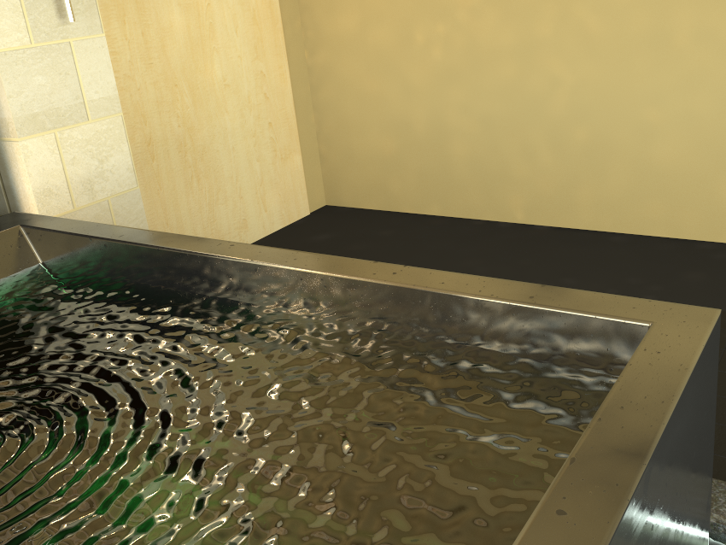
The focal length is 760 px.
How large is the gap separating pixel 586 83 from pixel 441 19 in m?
0.84

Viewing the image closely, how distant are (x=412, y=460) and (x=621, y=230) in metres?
2.88

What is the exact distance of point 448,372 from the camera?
143 centimetres

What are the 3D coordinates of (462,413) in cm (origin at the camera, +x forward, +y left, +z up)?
(130, -17, -24)

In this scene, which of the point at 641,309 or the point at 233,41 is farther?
the point at 233,41

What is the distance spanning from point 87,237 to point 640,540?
169 cm

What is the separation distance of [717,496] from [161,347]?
137cm

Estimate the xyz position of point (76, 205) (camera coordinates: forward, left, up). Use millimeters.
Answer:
(2964, 1106, 260)

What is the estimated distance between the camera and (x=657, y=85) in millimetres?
3392

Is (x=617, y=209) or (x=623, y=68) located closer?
(x=623, y=68)

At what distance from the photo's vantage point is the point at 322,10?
4273mm

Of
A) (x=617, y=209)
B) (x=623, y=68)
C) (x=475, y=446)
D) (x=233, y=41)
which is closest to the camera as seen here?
(x=475, y=446)

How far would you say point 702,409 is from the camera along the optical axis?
4.09 feet

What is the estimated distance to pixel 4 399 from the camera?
1551mm

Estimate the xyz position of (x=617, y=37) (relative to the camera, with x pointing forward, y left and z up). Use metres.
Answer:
(3.41, -1.17, 1.08)

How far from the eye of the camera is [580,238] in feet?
12.3

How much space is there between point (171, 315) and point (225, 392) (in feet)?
1.45

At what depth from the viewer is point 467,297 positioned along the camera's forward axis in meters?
1.48

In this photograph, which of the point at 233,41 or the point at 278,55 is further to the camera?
the point at 278,55

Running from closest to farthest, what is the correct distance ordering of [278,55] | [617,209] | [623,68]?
[623,68] → [617,209] → [278,55]

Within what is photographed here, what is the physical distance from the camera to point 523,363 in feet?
4.69

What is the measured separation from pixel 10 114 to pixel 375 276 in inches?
69.5

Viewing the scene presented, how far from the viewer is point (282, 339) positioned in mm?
1654
